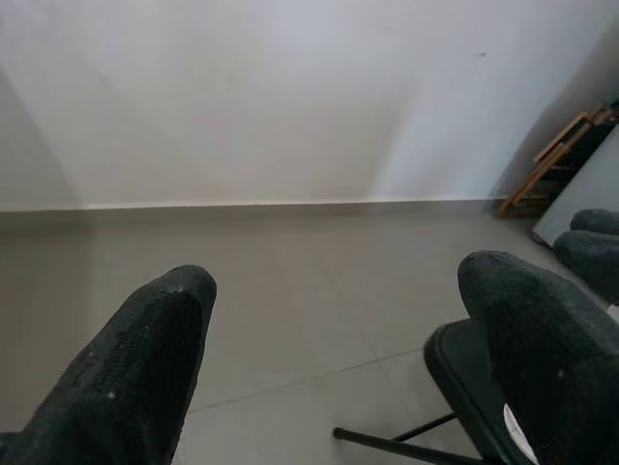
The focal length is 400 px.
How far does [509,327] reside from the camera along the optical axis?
75mm

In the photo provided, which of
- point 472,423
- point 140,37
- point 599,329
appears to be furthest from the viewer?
point 140,37

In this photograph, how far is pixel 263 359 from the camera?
89.9cm

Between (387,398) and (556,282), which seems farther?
(387,398)

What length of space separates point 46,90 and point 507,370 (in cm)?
102.4

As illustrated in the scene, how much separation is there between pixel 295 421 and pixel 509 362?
84.4 cm

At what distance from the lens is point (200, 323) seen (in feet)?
0.284

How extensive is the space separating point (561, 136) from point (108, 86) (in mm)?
1413

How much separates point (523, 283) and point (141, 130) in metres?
1.010

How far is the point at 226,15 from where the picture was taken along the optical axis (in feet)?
2.735

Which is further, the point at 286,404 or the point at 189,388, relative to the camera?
the point at 286,404

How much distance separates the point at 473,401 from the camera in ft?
1.716

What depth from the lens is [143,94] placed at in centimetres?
89.3

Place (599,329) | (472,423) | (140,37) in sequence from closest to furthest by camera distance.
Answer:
(599,329), (472,423), (140,37)

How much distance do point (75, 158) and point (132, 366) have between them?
104.7cm

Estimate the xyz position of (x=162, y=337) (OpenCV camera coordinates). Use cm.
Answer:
(-2.8, 1.9, 7.2)

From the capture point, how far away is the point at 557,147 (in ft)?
4.565

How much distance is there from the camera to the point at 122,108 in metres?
0.898

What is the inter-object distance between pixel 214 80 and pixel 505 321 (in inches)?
37.72

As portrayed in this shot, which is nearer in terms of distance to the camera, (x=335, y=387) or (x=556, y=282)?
(x=556, y=282)

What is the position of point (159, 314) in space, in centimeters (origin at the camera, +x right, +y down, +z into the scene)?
(-2.9, 1.5, 7.3)

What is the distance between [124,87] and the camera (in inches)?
34.31

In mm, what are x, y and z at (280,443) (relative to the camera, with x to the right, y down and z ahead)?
(-67, 428, 800)
